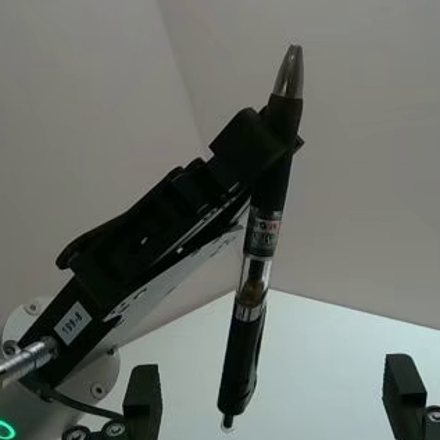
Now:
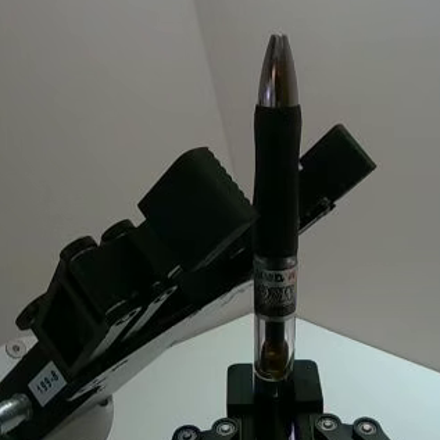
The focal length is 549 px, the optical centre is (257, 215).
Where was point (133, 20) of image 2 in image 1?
[98, 21]
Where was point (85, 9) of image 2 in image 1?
[50, 12]
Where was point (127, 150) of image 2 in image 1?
[100, 147]
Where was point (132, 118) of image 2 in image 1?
[104, 116]
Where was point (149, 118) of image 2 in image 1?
[120, 115]
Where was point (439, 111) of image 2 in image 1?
[392, 88]
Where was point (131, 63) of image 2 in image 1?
[98, 62]
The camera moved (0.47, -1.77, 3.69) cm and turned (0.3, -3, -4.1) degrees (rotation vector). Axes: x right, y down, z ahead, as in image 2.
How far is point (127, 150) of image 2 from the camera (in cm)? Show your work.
Same point in image 1: (100, 147)
Lens distortion: small
With the camera's turn undone = (100, 147) rotated by (-0.3, 3, 4.1) degrees = (136, 141)
Shift in x = 136 - 127 = 9 px, too small to triangulate
Depth ~ 74.3 cm
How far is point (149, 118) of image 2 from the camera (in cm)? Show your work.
Same point in image 1: (120, 115)
Lens distortion: small
With the camera's turn undone = (120, 115) rotated by (-0.3, 3, 4.1) degrees = (158, 111)
Shift in x = 158 - 149 = 9 px, too small to triangulate
Depth ~ 75.3 cm
